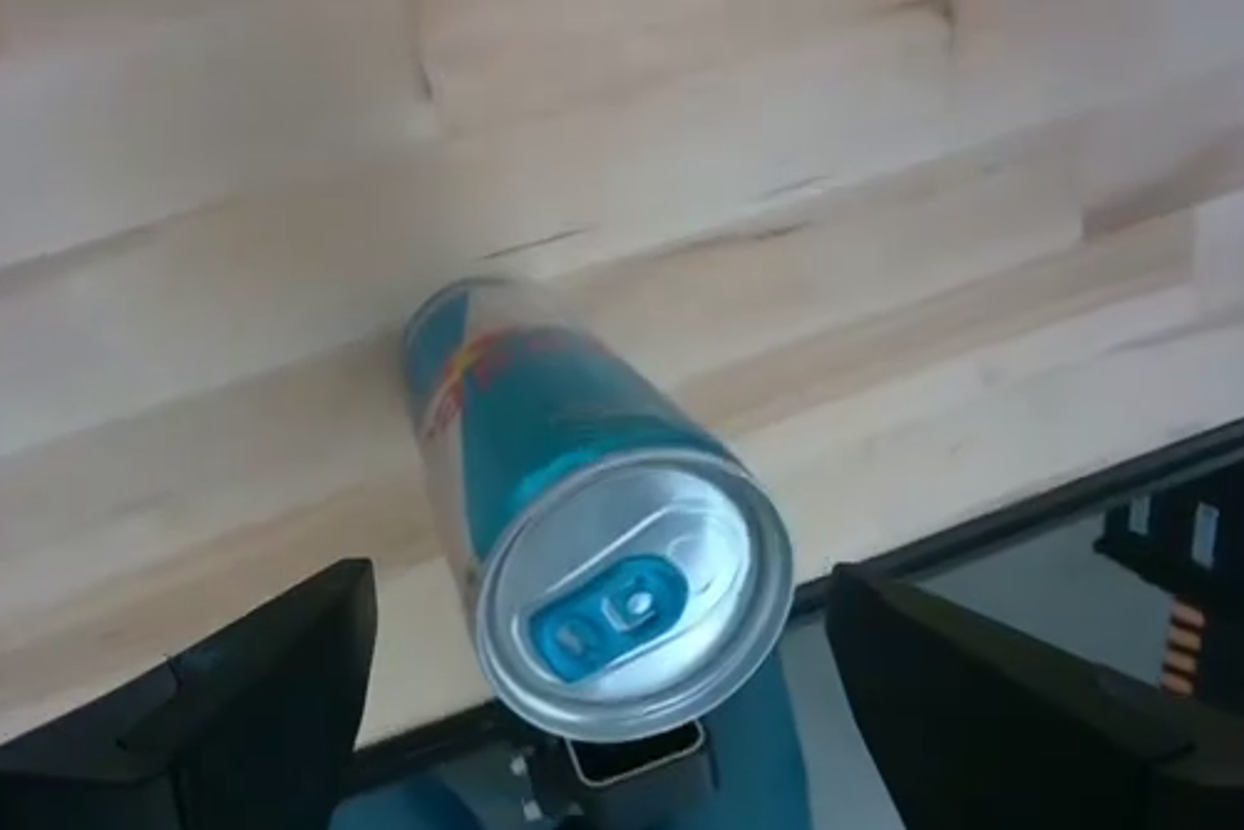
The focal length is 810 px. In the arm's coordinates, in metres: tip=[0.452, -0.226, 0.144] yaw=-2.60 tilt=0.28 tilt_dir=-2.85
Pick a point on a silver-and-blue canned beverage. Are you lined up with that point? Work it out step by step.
Silver-and-blue canned beverage: at (597, 547)
Going straight down, the gripper lands at: (581, 558)
Gap right in the picture ~ 0.003 m
Gap up in the picture ~ 0.002 m
Picture right, in the arm's axes = (cos(yaw), sin(yaw)) = (cos(-2.60), sin(-2.60)) = (-0.857, -0.516)
Picture up, in the arm's axes = (-sin(yaw), cos(yaw)) = (0.516, -0.857)
Move = gap right * picture right + gap up * picture up = 0.003 * (-0.857, -0.516) + 0.002 * (0.516, -0.857) = (-0.002, -0.003) m
New position = tip + move = (0.452, -0.226) + (-0.002, -0.003) = (0.450, -0.229) m
Length of the move = sqrt((-0.002)**2 + (-0.003)**2) = 0.004 m
Lined up (within 0.02 m)? 0.004 < 0.02, so yes
